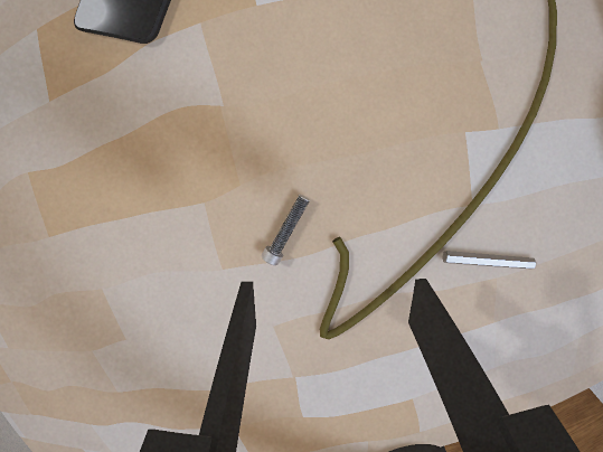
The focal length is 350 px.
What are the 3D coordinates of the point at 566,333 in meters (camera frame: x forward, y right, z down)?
(0.247, 0.240, 0.100)

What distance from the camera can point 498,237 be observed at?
0.221m

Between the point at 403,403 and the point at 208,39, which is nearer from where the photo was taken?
the point at 208,39

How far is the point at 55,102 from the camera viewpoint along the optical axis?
19.8 centimetres

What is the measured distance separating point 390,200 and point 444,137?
0.053 m

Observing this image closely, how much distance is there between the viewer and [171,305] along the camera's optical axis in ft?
0.791

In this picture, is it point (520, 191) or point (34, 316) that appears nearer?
point (520, 191)

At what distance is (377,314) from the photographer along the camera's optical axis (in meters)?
0.240

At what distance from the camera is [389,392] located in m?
0.262

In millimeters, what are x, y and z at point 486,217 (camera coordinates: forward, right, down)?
(217, 125, -5)

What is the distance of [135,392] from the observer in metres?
0.271

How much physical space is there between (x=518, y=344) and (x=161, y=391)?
1.011 feet

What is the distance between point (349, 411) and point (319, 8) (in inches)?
11.80

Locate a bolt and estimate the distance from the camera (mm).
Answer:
(285, 232), 212 mm

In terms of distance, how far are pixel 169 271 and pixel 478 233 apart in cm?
21.4

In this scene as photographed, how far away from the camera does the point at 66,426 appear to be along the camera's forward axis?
0.299 metres

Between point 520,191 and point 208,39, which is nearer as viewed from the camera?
point 208,39

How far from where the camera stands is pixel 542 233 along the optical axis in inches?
8.65
